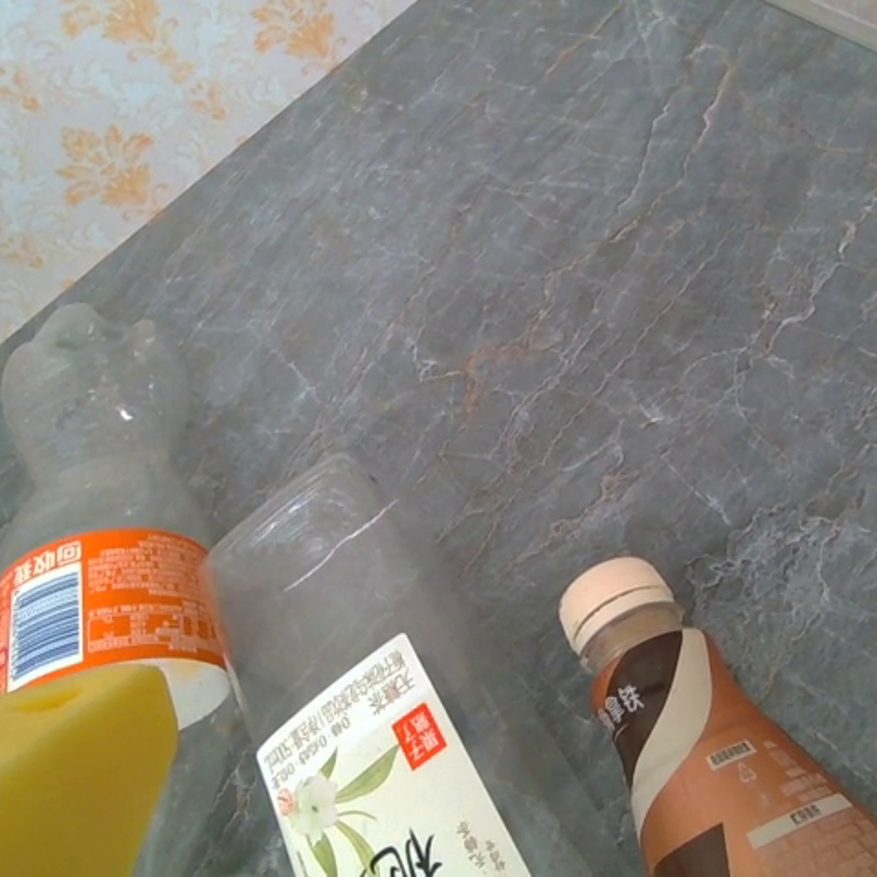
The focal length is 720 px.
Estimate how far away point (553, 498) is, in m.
0.252
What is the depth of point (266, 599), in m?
0.216
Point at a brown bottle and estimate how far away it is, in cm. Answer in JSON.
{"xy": [729, 799], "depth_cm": 15.0}
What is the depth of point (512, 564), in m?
0.247
